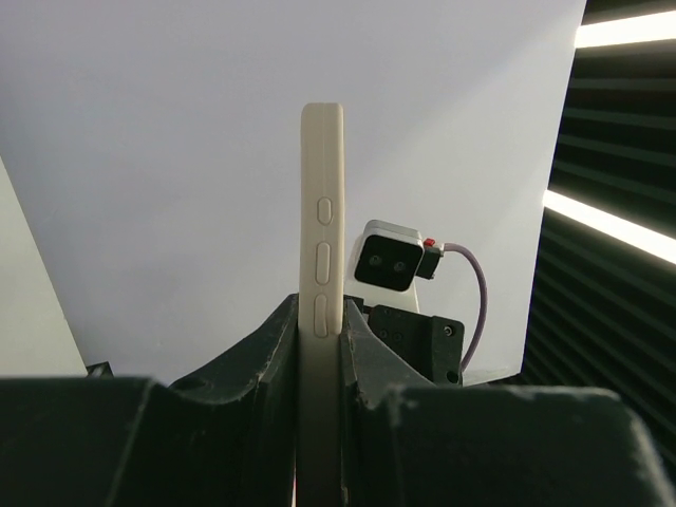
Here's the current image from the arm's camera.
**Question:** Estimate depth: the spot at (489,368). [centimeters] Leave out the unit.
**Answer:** 105.5

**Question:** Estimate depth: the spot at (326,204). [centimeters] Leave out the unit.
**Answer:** 11.7

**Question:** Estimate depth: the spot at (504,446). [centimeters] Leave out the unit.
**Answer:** 3.1

